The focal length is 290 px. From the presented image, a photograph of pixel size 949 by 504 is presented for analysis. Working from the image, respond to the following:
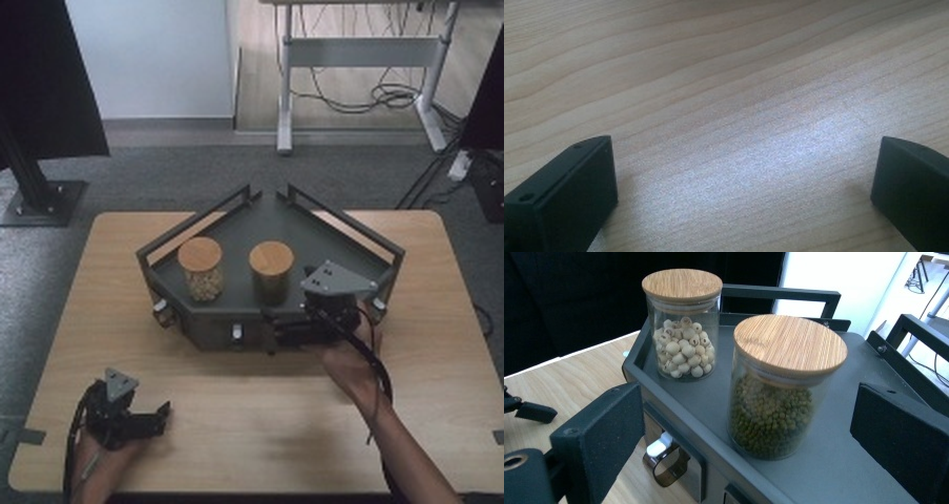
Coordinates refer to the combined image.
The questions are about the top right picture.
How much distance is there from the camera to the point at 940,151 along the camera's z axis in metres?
0.131

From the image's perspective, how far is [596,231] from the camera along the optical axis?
84 mm

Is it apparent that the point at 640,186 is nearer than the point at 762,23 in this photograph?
Yes

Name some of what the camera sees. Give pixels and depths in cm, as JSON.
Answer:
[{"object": "table", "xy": [703, 71], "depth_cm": 15.3}]

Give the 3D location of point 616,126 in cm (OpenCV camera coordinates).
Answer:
(-5.2, 0.0, 13.6)

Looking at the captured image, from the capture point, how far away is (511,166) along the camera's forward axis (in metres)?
0.125

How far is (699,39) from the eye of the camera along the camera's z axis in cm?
16.4

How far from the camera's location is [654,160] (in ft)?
0.418

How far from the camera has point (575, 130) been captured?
0.442 feet

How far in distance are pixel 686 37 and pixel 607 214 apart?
0.357 feet

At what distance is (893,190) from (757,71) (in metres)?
0.088

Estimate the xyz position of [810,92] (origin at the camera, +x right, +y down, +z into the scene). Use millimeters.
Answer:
(42, -17, 146)

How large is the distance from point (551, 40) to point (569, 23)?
0.016m

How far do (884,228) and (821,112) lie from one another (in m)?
0.056

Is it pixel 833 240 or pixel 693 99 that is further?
pixel 693 99

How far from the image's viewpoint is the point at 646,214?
0.116 meters

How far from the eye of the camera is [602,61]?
0.156m
